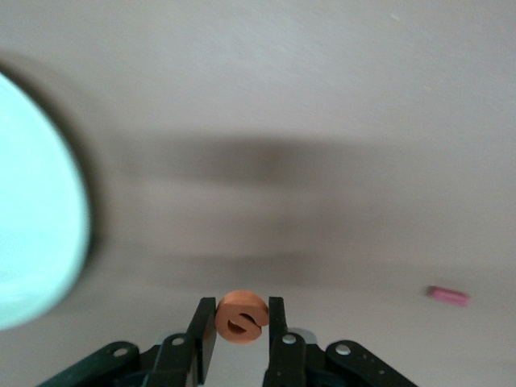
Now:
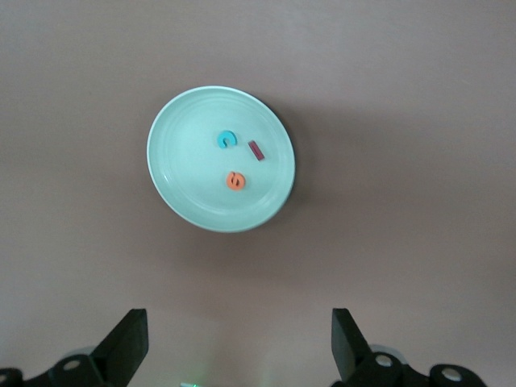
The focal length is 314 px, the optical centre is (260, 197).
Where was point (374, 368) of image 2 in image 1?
on the gripper
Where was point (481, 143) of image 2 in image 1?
[436, 140]
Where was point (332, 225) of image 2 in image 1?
[192, 301]
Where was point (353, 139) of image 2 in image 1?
[203, 139]
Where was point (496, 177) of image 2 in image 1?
[466, 201]
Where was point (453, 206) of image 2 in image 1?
[399, 257]
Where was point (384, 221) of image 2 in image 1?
[284, 289]
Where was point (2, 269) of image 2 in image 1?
out of view
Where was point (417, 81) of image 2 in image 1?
[306, 20]
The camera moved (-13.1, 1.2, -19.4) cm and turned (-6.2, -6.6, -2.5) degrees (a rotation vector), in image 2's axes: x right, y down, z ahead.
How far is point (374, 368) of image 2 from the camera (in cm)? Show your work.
Same point in image 1: it moves with the camera, so can't triangulate
Depth ~ 10.0 cm
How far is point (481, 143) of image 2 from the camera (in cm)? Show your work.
Same point in image 1: (436, 140)
Lens distortion: small
With the camera's turn undone = (436, 140) rotated by (6.2, 6.6, 2.5) degrees = (496, 108)
Shift in y = 108 - 143 = -35 px
Pixels from centre = 108 - 197 = -89 px
Depth = (focal length * move down - pixels from centre * move ahead) / shift = (314 * 1.2 - (-89) * (-19.4)) / (-35) = (376.8 - 1726.6) / (-35) = -1349.8 / (-35) = 38.6 cm
